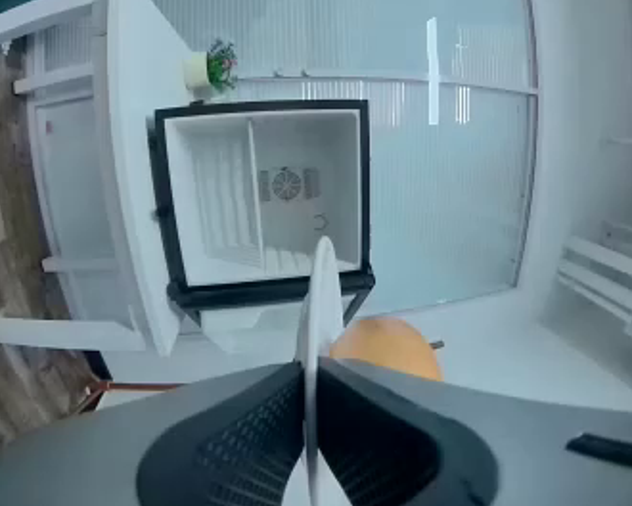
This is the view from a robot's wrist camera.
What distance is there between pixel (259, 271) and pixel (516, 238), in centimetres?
Approximately 137.7 cm.
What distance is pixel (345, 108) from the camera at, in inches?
About 21.9 in.
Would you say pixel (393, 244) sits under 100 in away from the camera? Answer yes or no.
yes
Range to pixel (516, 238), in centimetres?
I'd say 136.0 cm.
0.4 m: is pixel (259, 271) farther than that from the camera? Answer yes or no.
yes
